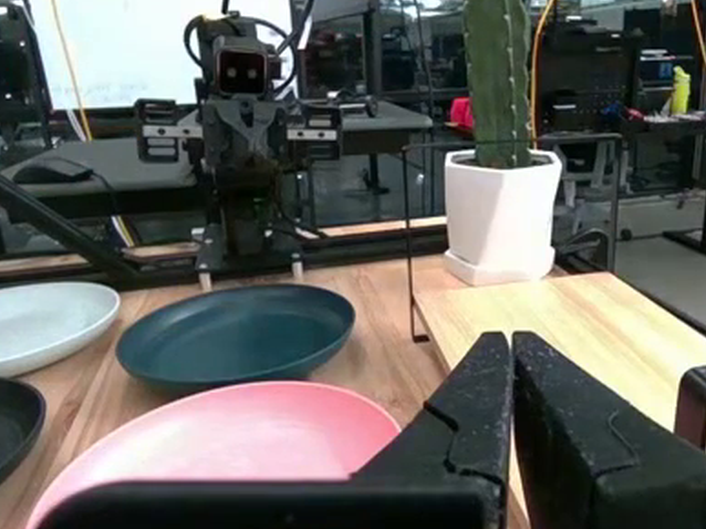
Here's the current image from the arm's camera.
In camera coordinates, the point at column 354, row 276 has a depth of 0.740 meters.
Seen from the camera, of the point at column 502, row 455 and the point at column 166, row 172 the further one is the point at column 166, row 172.
The segment joining the point at column 371, row 134 and the point at column 595, row 352 has a length of 0.754 meters.
The estimated distance from the point at column 354, row 276 to the point at column 542, row 389 is 0.663 meters.
Measured from the camera, the point at column 371, row 134 is 1.094 meters away.
The camera is separated from the point at column 564, row 88 by 2.204 meters.
Of the two, the point at column 595, row 352 and the point at column 542, row 389, the farther is the point at column 595, row 352.
